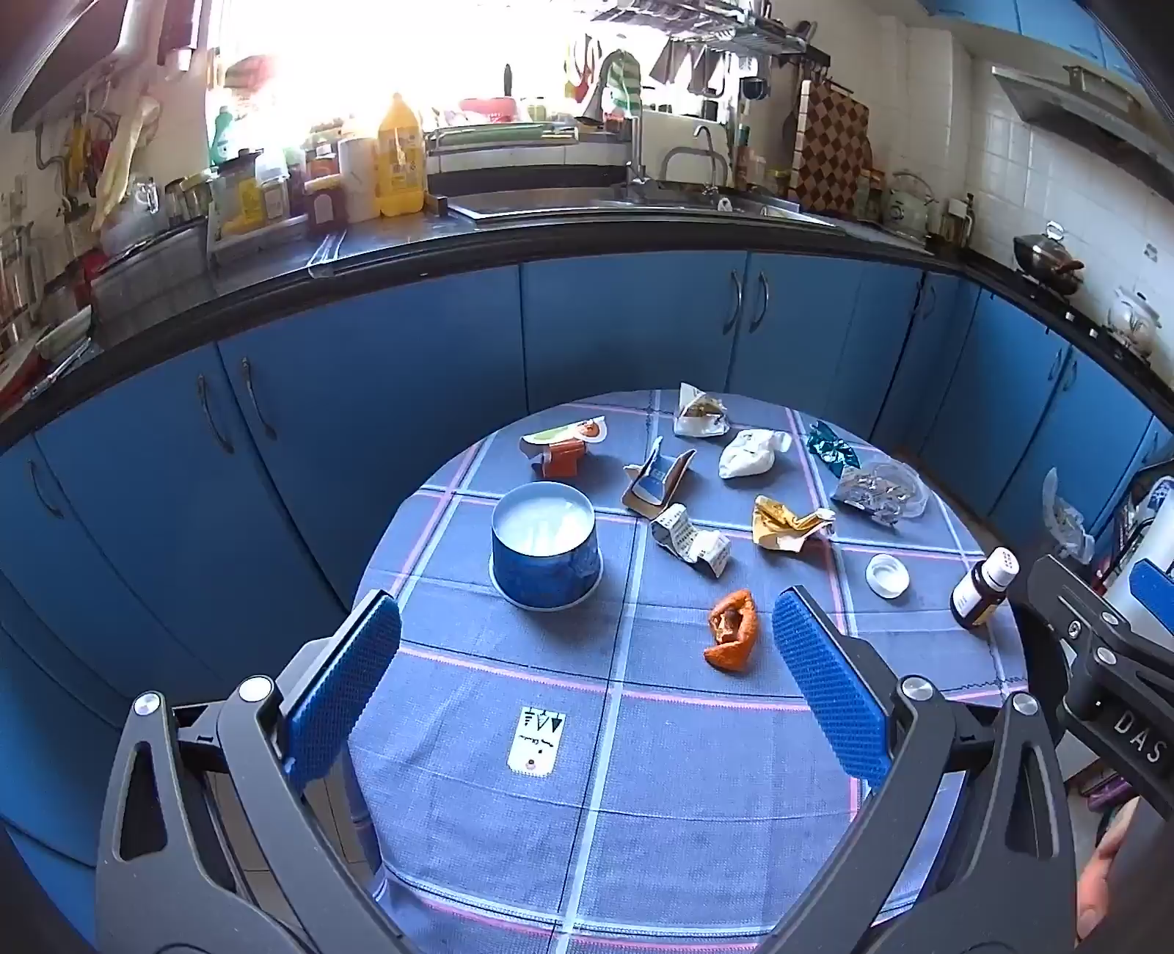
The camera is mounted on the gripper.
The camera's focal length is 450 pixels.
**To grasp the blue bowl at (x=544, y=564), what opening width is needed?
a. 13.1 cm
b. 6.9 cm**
b. 6.9 cm

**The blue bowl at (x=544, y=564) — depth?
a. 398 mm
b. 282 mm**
b. 282 mm

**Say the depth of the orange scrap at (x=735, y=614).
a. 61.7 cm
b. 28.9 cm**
b. 28.9 cm

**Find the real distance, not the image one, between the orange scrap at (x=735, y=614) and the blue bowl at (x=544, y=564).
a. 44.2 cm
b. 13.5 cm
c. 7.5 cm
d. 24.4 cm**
b. 13.5 cm

